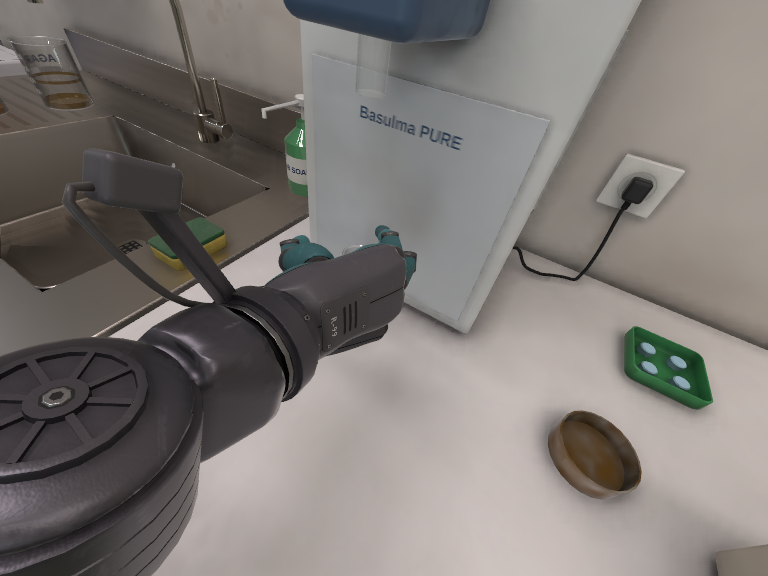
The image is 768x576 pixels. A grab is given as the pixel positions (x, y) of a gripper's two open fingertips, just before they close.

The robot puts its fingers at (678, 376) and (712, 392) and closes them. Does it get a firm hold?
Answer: Yes

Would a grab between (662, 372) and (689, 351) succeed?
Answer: Yes

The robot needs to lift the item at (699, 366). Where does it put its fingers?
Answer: [[652, 372], [716, 404]]

